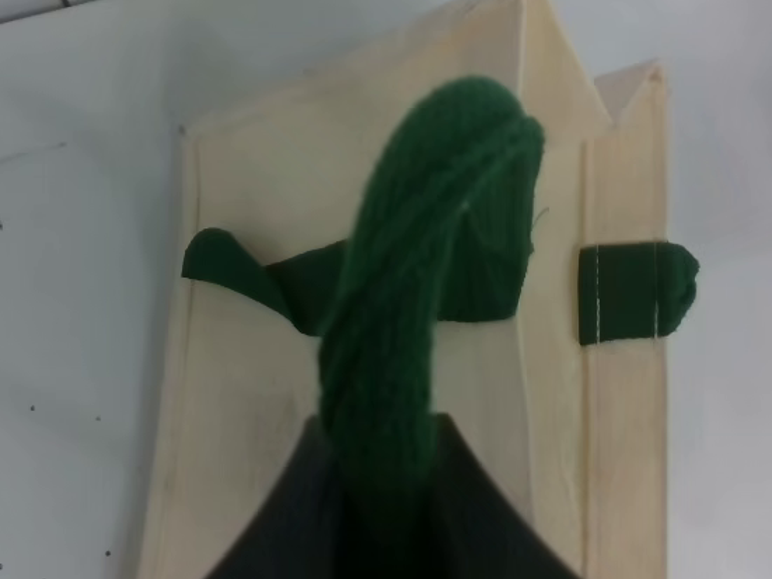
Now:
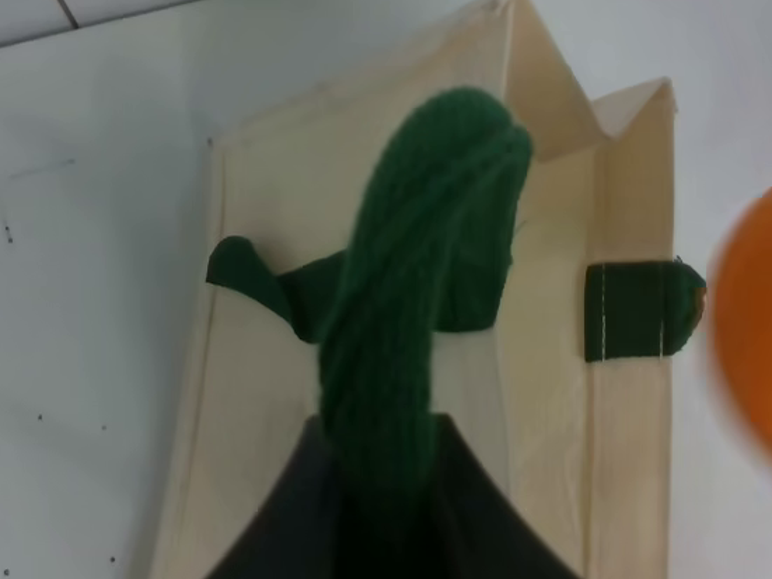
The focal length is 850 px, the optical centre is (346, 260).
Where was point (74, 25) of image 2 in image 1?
[65, 3]
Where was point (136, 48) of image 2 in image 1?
[129, 27]
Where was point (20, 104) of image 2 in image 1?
[9, 85]
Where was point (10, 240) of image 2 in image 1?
[0, 226]
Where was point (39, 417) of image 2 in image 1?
[31, 409]
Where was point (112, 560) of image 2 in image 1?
[107, 553]
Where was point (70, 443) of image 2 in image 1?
[62, 435]
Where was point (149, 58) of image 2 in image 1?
[142, 37]
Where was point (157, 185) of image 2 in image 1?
[151, 170]
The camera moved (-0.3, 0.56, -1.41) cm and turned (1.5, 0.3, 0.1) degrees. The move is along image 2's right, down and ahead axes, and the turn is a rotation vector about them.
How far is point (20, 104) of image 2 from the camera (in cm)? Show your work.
Same point in image 1: (9, 85)
Lens distortion: small
Corrected for the turn = (9, 85) rotated by (-1.5, -0.3, -0.1) degrees = (5, 108)
Shift in x = 5 - 20 = -15 px
Pixels from centre = 5 - 346 = -341 px
Depth = (focal length × move right - pixels from centre × move ahead) / shift = (850 × (-0.3) - (-341) × (-1.41)) / (-15) = (-255 - 480.81) / (-15) = -735.81 / (-15) = 49.1 cm
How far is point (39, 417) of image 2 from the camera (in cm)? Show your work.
Same point in image 1: (31, 409)
Lens distortion: small
Corrected for the turn = (31, 409) rotated by (-1.5, -0.3, -0.1) degrees = (25, 433)
Shift in y = 433 - 417 = 16 px
Pixels from centre = 433 - 260 = 173 px
Depth = (focal length × move down - pixels from centre × move ahead) / shift = (850 × 0.56 - 173 × (-1.41)) / 16 = (476 - (-243.93)) / 16 = 719.93 / 16 = 45.0 cm
